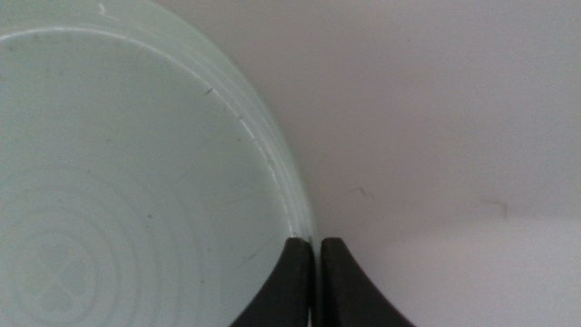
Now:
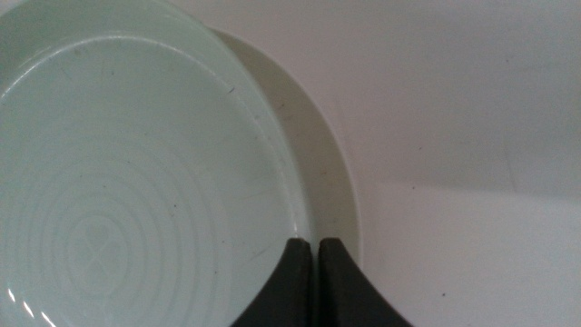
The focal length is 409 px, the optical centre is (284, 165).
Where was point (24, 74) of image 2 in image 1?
out of view
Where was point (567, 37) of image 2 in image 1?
out of view
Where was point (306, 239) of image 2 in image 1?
moved
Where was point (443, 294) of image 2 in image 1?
out of view
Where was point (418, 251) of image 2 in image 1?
out of view
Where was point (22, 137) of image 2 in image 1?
out of view
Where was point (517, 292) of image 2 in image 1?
out of view
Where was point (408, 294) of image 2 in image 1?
out of view
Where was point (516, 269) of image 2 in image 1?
out of view
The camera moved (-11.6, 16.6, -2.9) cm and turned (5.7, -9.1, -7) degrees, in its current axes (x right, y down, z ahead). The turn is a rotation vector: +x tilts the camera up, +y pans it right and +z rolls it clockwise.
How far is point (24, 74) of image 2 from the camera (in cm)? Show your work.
Same point in image 1: out of view, so can't triangulate
Depth ≈ 18.9 cm
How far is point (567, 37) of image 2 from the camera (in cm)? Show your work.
Same point in image 1: out of view, so can't triangulate
Depth ≈ 14.7 cm
